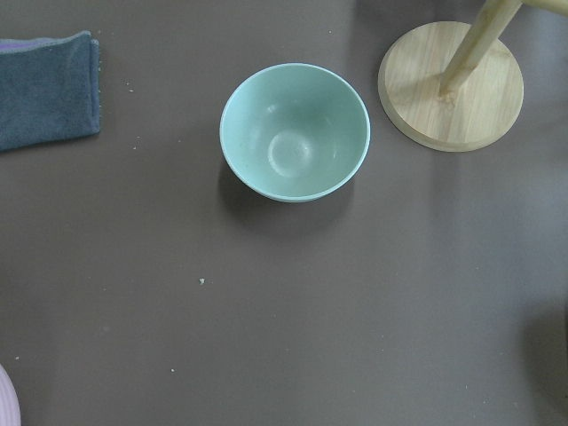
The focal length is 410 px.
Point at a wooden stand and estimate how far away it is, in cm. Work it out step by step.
Position in the image: (450, 80)
Edge pixels: (378, 78), (521, 74)
Apparent size = √((521 - 378)² + (78 - 74)²) = 143 px
Real size ≈ 14.8 cm
Depth = focal length × real size / apparent size = 410 × 14.8 / 143 = 42.4 cm
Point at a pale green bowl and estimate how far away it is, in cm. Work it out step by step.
Position in the image: (295, 130)
Edge pixels: (244, 82), (345, 182)
Apparent size = √((345 - 244)² + (182 - 82)²) = 142 px
Real size ≈ 13.2 cm
Depth = focal length × real size / apparent size = 410 × 13.2 / 142 = 38.1 cm
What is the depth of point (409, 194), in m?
0.41
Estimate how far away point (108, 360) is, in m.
0.37
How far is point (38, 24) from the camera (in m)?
0.47
